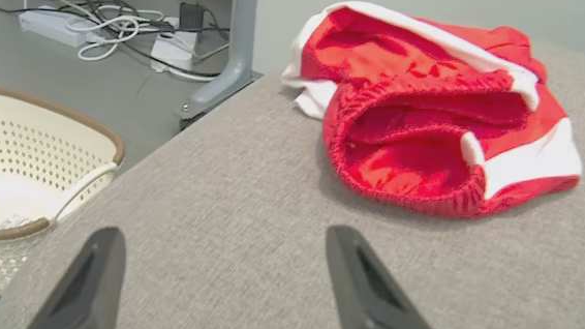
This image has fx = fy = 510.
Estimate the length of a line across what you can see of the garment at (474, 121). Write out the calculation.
Physical span ≈ 15.3 cm
Edge pixels: (300, 91), (571, 138)
Span in pixels = √((571 − 300)² + (138 − 91)²) = 275 px
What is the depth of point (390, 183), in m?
0.254
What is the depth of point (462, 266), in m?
0.222
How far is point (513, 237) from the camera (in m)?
0.235
